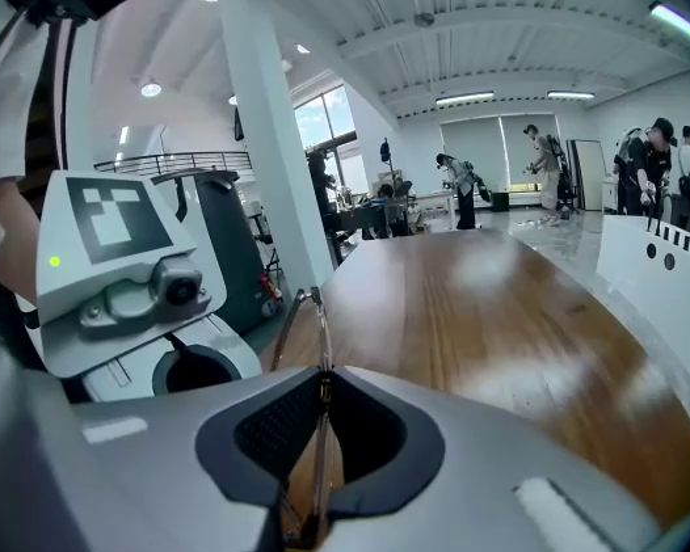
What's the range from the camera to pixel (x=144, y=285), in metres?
0.081 metres
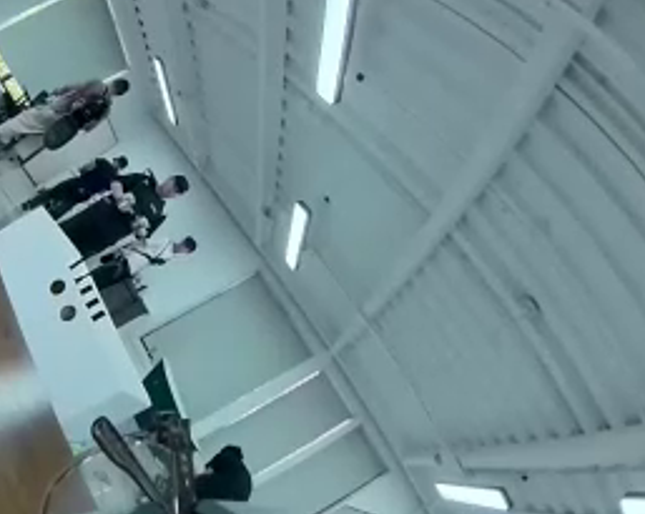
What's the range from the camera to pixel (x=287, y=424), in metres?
4.227 metres
